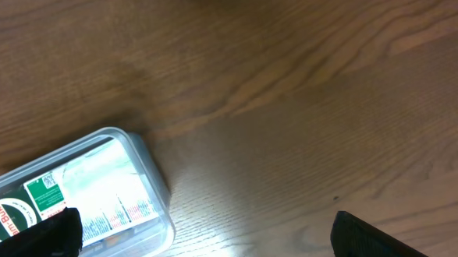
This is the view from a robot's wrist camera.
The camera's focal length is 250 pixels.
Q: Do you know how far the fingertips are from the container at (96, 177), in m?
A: 0.214 m
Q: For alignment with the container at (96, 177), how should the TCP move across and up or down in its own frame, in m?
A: left 0.120 m and down 0.081 m
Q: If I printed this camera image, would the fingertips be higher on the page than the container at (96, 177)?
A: no
